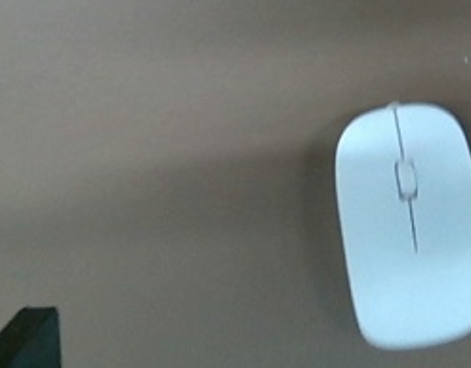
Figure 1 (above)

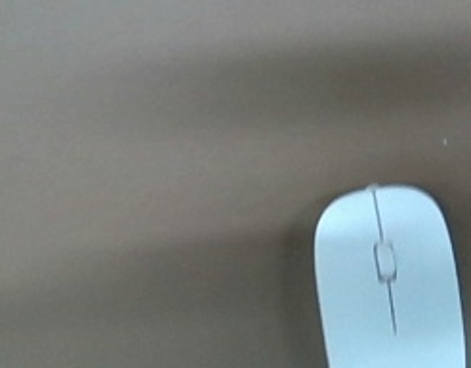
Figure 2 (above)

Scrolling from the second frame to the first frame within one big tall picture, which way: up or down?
down
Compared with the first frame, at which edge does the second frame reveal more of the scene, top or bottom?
top
